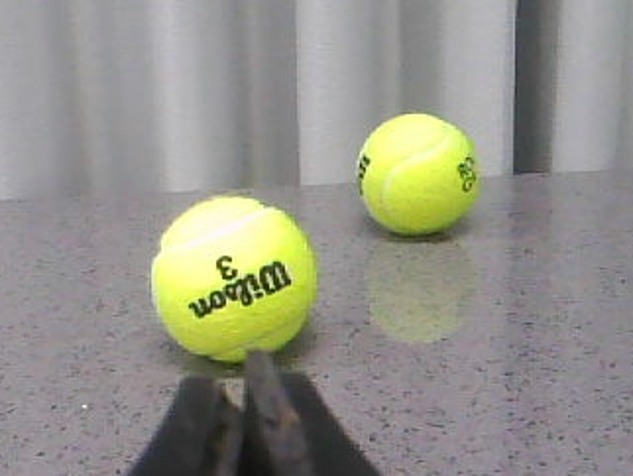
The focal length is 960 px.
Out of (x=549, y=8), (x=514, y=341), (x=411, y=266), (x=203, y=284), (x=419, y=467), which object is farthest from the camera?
(x=549, y=8)

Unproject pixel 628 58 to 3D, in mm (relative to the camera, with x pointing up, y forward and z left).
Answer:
(124, 682, -213)

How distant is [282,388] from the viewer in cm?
11.3

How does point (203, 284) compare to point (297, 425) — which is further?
point (203, 284)

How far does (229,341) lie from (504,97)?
0.36m

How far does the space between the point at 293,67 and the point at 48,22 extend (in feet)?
0.57

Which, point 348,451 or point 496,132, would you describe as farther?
point 496,132

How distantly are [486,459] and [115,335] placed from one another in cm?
18.5

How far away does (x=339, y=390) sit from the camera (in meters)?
0.38

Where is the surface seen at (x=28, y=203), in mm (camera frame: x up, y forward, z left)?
(24, 665, 203)

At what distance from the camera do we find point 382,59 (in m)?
0.68

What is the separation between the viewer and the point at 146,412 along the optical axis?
1.191 feet

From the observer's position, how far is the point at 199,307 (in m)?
0.37

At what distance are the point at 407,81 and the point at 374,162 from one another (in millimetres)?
170

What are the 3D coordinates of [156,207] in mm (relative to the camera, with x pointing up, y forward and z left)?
(20, 641, 108)

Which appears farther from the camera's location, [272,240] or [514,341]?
[514,341]

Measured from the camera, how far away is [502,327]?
0.43 m

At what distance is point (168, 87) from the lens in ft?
2.14

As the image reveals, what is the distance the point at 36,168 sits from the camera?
67.5 cm

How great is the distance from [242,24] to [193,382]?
0.57 m

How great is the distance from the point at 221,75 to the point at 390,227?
18.9 centimetres

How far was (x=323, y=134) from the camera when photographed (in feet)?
2.20

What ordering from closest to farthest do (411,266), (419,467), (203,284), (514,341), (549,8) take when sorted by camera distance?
(419,467), (203,284), (514,341), (411,266), (549,8)
